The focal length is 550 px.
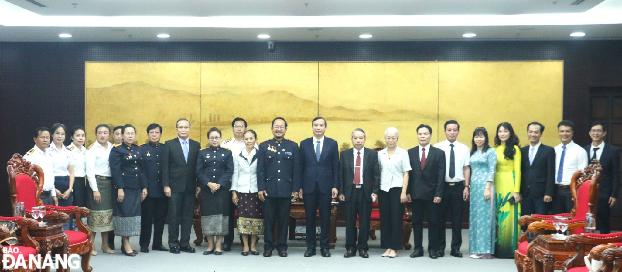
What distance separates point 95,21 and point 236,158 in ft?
10.3

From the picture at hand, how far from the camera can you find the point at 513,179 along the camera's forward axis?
19.6 feet

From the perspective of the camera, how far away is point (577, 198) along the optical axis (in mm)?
4695

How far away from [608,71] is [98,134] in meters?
7.33

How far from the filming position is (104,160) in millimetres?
5980

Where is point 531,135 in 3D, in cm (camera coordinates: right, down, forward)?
(247, -1, 612)

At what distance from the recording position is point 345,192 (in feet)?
19.7

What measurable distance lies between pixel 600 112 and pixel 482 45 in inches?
83.3

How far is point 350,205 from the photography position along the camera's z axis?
19.8 ft

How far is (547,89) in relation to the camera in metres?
8.42

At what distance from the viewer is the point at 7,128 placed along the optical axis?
8719 mm

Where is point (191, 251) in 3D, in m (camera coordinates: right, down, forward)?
(-1.36, 1.32, 6.20)

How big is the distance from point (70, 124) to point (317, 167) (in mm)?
4733

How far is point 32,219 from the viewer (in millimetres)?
4070

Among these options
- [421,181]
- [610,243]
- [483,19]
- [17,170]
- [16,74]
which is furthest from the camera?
[16,74]

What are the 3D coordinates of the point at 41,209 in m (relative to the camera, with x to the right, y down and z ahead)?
(-2.17, 0.59, 4.38)

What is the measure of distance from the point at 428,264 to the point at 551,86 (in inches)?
166

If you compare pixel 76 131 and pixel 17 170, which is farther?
pixel 76 131

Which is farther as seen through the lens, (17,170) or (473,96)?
(473,96)

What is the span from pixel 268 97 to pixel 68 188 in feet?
11.6

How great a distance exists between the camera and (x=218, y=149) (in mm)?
6098

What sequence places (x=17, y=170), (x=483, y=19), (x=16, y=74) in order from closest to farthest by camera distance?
(x=17, y=170) < (x=483, y=19) < (x=16, y=74)

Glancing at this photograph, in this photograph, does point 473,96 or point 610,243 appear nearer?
point 610,243
